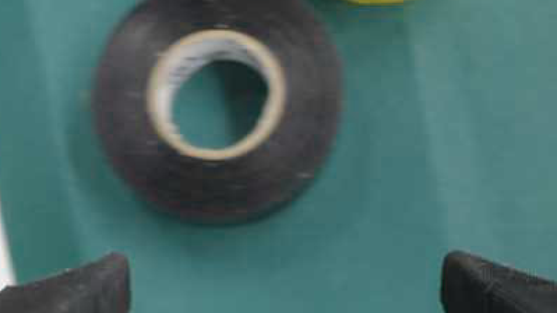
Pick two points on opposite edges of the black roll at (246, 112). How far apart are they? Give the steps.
True span ≈ 6.9 cm
Opposite edges: (108, 43), (326, 152)
Span in pixels = √((326 − 108)² + (152 − 43)²) = 244 px
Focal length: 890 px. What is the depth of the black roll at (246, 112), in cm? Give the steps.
Depth = focal length × true span / span in pixels = 890 × 6.9 / 244 = 25.2 cm
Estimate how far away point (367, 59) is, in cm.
26.4
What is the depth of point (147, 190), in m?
0.244
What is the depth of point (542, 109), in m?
0.259
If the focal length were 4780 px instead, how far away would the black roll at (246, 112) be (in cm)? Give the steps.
Depth = focal length × true span / span in pixels = 4780 × 6.9 / 244 = 135.2 cm
